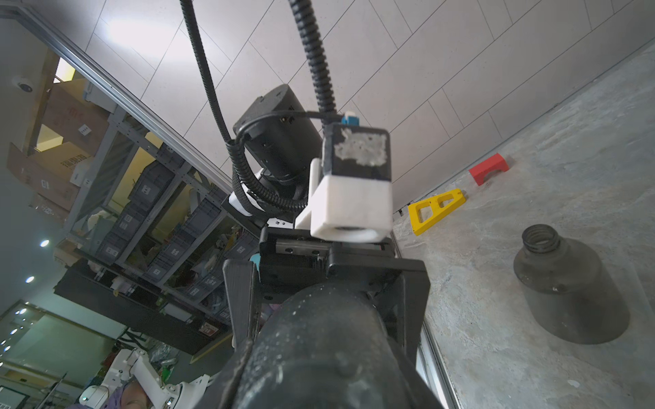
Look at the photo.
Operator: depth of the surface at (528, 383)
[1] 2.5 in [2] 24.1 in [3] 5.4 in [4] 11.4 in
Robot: 4
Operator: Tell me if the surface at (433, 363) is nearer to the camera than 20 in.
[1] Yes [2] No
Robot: 1
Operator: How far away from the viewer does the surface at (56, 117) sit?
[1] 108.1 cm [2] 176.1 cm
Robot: 2
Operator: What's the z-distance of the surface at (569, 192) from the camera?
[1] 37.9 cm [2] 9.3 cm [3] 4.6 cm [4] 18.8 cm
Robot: 1
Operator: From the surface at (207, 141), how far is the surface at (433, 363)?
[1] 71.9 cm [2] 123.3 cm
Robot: 1
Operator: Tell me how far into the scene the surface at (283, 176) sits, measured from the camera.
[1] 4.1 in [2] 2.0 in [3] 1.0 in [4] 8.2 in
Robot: 4
